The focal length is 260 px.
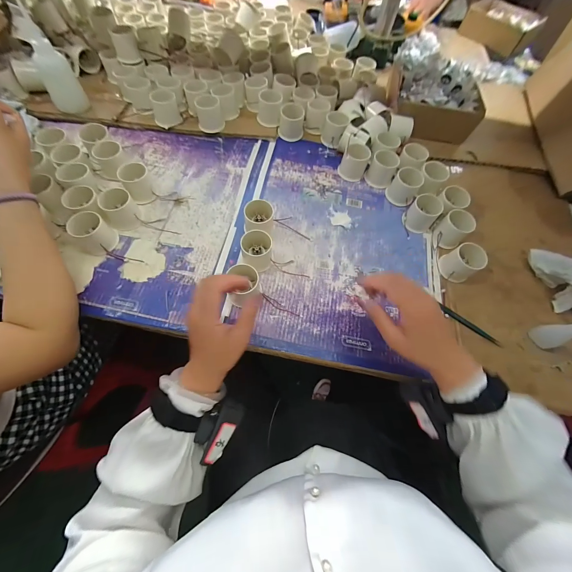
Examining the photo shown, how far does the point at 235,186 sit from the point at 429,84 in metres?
0.471

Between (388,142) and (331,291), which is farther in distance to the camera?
(388,142)

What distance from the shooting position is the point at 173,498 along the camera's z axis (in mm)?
281

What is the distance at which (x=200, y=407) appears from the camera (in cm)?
29.9

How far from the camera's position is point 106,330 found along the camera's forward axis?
26.25 inches

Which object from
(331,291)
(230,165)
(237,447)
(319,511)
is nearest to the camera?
(319,511)

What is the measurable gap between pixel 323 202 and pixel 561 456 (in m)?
0.477

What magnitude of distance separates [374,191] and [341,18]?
0.652m

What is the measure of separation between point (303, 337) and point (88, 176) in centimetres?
47.9

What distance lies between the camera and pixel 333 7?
0.768 metres

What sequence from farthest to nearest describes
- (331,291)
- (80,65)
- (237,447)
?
(80,65), (237,447), (331,291)

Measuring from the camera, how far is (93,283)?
1.386 ft

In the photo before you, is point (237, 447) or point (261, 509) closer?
point (261, 509)

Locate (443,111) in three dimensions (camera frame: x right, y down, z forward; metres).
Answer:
(0.326, -0.363, 0.533)

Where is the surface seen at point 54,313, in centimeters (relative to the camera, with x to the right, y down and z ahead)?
(-32.7, 3.8, 36.3)

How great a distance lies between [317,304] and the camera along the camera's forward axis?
1.414 ft

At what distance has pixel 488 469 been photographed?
11.12 inches

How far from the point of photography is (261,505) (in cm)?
25.2

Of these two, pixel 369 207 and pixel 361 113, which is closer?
pixel 369 207

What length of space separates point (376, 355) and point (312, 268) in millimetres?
177

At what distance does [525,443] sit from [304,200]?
1.533ft

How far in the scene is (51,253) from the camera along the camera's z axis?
14.55 inches

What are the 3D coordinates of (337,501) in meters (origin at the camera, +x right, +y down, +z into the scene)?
(0.050, 0.208, 0.249)
